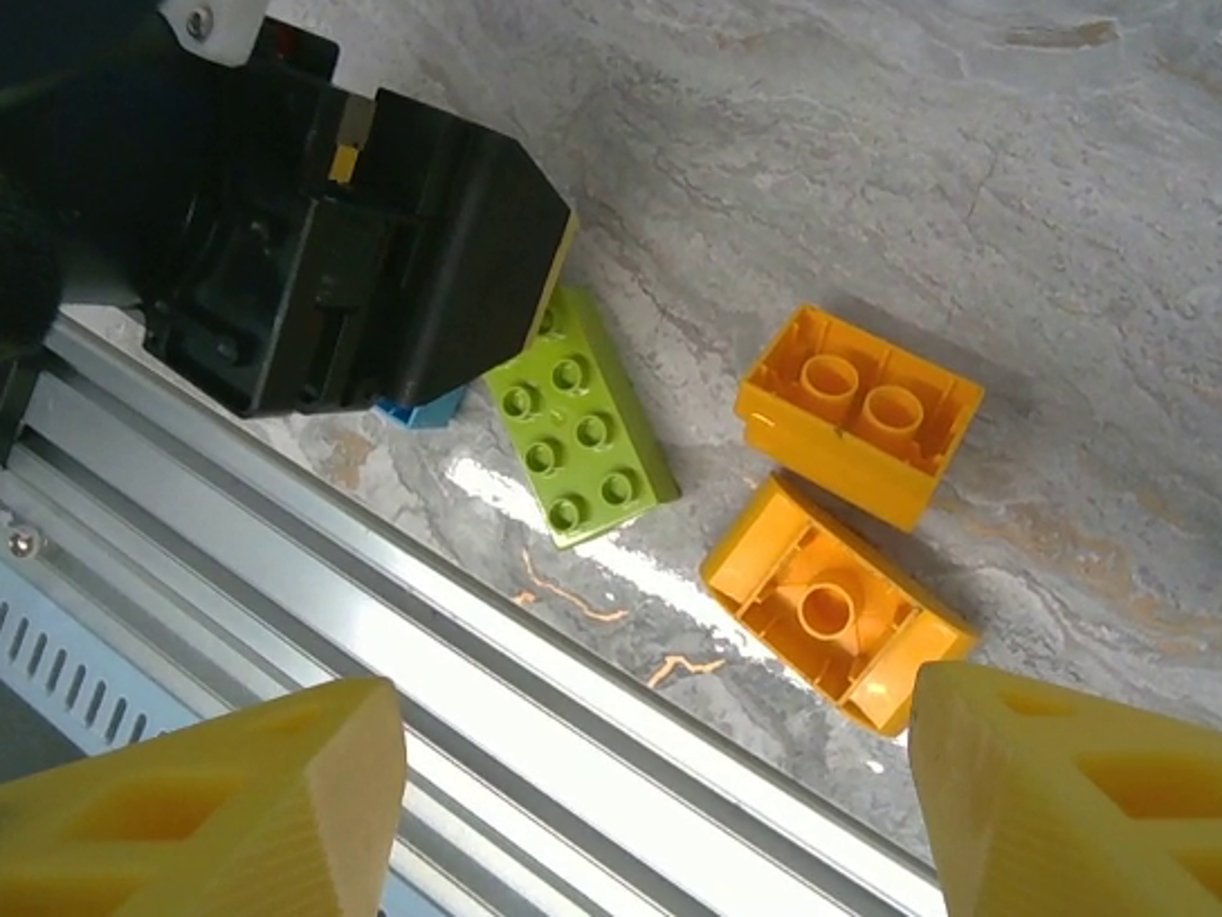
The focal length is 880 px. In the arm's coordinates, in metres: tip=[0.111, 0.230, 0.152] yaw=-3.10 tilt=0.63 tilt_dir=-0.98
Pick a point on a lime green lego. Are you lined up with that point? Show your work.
Lime green lego: pixel (576, 421)
Where the gripper would land if it went straight down: (837, 567)
Offset right in the image ≈ -0.064 m
Offset up in the image ≈ 0.037 m
Image right, in the arm's axes = (cos(yaw), sin(yaw)) = (cos(-3.10), sin(-3.10)) = (-0.999, -0.042)
Image up, in the arm's axes = (-sin(yaw), cos(yaw)) = (0.042, -0.999)
Move = offset right × image right + offset up × image up = -0.064 × (-0.999, -0.042) + 0.037 × (0.042, -0.999) = (0.065, -0.034) m
Goal = tip + move = (0.111, 0.230) + (0.065, -0.034) = (0.176, 0.196) m
Distance to move = √(0.065² + (-0.034)²) = 0.073 m
Lined up (within 0.02 m)? 0.073 ≥ 0.02, so no
